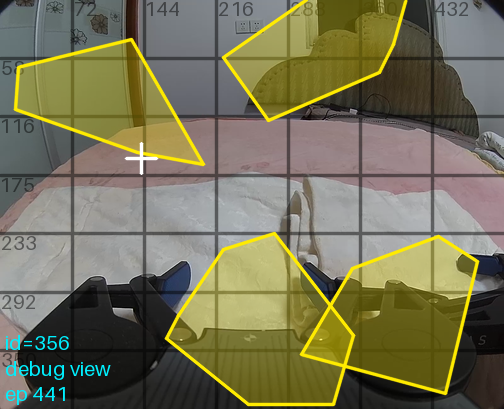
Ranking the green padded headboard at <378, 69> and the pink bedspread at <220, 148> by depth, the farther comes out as the green padded headboard.
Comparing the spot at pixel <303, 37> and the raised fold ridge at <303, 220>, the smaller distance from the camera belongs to the raised fold ridge at <303, 220>.
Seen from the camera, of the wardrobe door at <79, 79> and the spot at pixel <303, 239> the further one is the wardrobe door at <79, 79>.
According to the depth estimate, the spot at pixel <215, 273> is 164 mm from the camera.
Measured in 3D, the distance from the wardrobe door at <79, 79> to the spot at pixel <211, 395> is 1311 mm.
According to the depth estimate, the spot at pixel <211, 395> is 38 mm from the camera.
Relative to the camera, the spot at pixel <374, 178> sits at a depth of 328 mm.
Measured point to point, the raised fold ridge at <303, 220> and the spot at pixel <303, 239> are 17 mm apart.
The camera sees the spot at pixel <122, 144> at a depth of 476 mm.
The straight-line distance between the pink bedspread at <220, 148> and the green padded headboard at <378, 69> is 1469 mm.
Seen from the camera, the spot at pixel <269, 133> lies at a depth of 525 mm.
